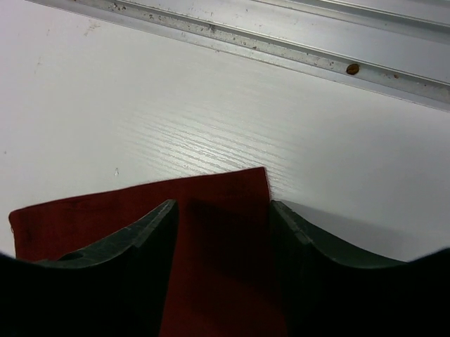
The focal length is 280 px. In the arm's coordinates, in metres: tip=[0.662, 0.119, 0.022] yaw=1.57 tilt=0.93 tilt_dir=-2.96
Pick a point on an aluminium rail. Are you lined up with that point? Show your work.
Aluminium rail: pixel (281, 49)
Going straight down, the gripper lands at: (227, 204)
Gap right in the image ≈ 0.032 m
Gap up in the image ≈ 0.089 m
Image right, in the arm's axes = (cos(yaw), sin(yaw)) = (cos(1.57), sin(1.57)) = (0.001, 1.000)
Image up, in the arm's axes = (-sin(yaw), cos(yaw)) = (-1.000, 0.001)
Move = gap right × image right + gap up × image up = 0.032 × (0.001, 1.000) + 0.089 × (-1.000, 0.001) = (-0.089, 0.032) m
Target = tip + move = (0.662, 0.119) + (-0.089, 0.032) = (0.573, 0.151) m
Distance to move = √((-0.089)² + 0.032²) = 0.095 m
Lined up (within 0.02 m)? 0.095 ≥ 0.02, so no
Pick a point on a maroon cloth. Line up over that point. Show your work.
Maroon cloth: pixel (91, 210)
Going straight down, the gripper lands at: (227, 204)
Gap right in the image ≈ -0.093 m
Gap up in the image ≈ -0.005 m
Image right, in the arm's axes = (cos(yaw), sin(yaw)) = (cos(1.57), sin(1.57)) = (0.001, 1.000)
Image up, in the arm's axes = (-sin(yaw), cos(yaw)) = (-1.000, 0.001)
Move = gap right × image right + gap up × image up = -0.093 × (0.001, 1.000) + (-0.005) × (-1.000, 0.001) = (0.005, -0.093) m
Target = tip + move = (0.662, 0.119) + (0.005, -0.093) = (0.667, 0.026) m
Distance to move = √(0.005² + (-0.093)²) = 0.093 m
Lined up to begin with (within 0.02 m)? 0.093 ≥ 0.02, so no
